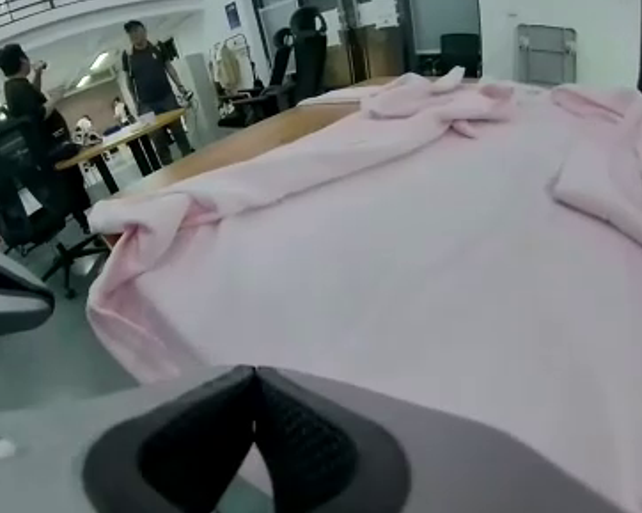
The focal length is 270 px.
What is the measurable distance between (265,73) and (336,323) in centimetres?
551.3

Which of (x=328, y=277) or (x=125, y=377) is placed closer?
(x=328, y=277)

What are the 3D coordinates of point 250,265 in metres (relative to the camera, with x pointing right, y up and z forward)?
(-0.043, -0.006, 0.161)

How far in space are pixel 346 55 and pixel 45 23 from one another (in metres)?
4.67

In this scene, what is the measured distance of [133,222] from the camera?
0.587 feet

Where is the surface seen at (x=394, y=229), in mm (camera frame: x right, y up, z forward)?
(47, 17, 172)

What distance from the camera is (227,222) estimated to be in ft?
0.68

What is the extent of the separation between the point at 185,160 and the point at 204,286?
343 mm

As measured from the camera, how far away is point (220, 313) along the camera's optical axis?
0.438 feet

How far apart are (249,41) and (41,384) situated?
17.722ft

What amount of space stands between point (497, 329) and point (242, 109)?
7.596 feet

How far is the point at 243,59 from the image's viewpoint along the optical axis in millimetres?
4100

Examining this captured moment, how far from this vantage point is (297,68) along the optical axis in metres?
1.30

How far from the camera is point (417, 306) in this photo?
0.13 metres

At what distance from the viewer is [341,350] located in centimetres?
11.3

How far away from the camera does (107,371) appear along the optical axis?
0.89 m

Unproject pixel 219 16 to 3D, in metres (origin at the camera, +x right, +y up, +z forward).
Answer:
(-1.686, 4.538, 3.666)

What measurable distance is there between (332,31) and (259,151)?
14.750ft

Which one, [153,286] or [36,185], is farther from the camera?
[36,185]

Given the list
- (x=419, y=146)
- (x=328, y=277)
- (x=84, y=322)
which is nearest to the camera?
(x=328, y=277)

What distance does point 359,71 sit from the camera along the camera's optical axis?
12.077 feet

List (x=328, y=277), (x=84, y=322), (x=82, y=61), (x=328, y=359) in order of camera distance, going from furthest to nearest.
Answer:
(x=82, y=61)
(x=84, y=322)
(x=328, y=277)
(x=328, y=359)

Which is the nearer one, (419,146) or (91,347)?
(419,146)
